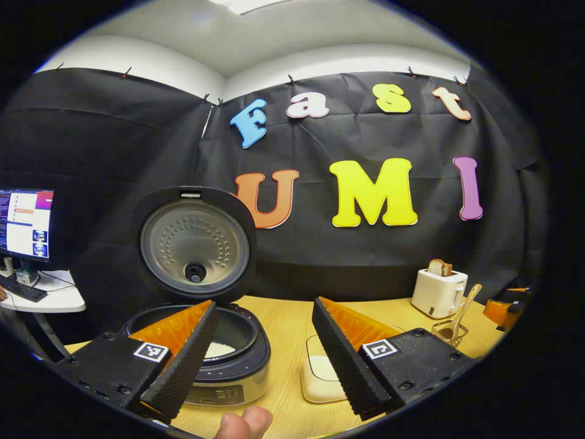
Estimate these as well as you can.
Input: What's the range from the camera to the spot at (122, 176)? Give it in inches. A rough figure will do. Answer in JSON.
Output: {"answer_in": 25}
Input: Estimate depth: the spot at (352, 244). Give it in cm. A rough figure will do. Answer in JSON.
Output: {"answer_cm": 71}
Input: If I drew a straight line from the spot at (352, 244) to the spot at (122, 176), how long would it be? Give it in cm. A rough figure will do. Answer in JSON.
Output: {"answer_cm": 110}
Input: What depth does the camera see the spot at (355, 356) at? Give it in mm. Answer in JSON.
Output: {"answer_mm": 65}
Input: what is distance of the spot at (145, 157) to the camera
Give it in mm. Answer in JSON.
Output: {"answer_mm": 738}
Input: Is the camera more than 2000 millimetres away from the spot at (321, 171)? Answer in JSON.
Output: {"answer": false}
